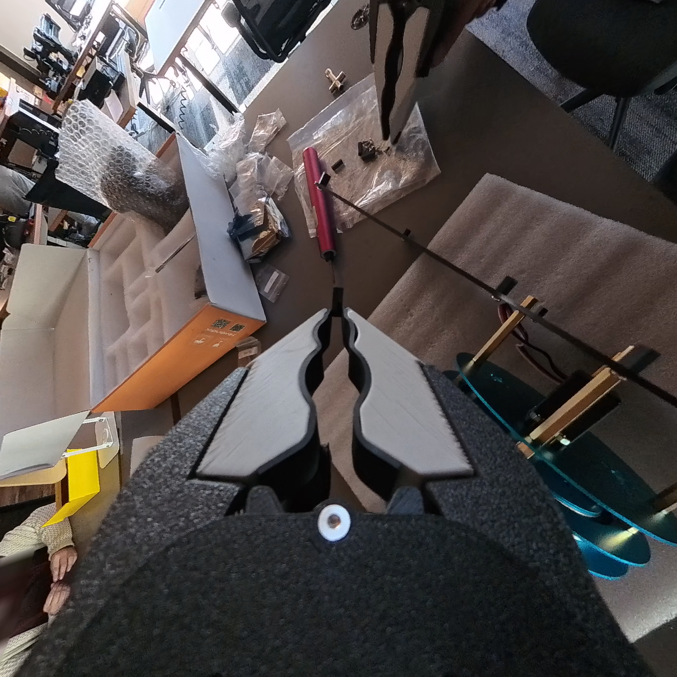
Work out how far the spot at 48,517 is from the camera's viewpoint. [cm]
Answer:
125.4 cm
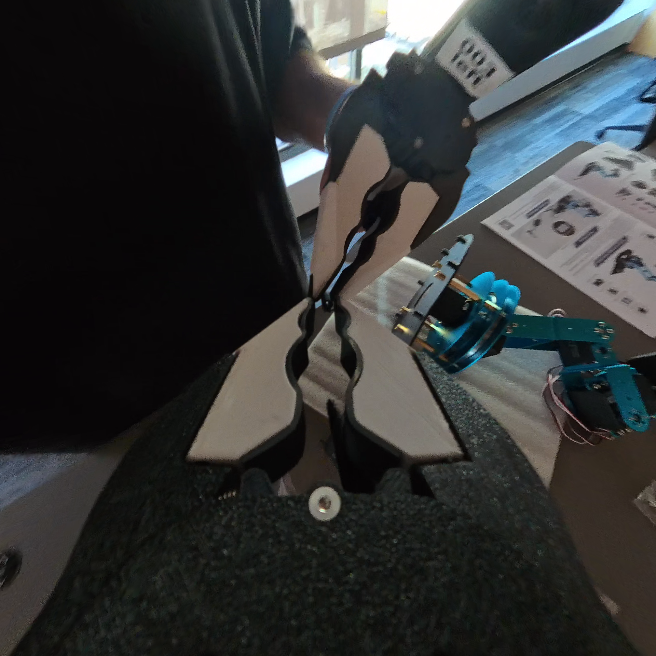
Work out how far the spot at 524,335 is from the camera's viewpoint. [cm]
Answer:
29.1 cm
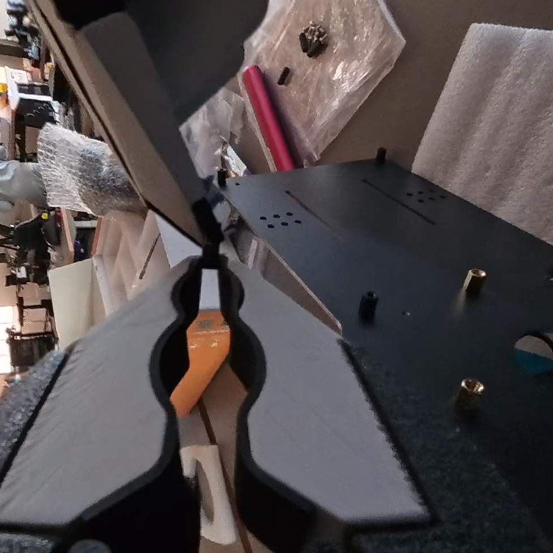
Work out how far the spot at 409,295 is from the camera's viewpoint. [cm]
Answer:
20.0 cm
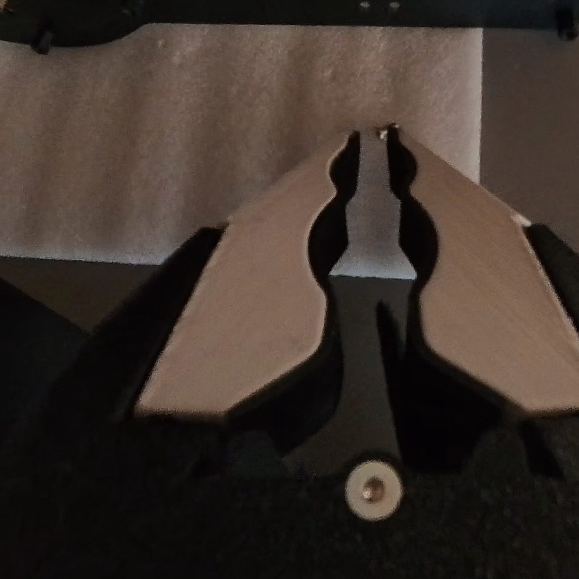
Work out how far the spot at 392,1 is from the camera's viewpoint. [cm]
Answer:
13.9 cm
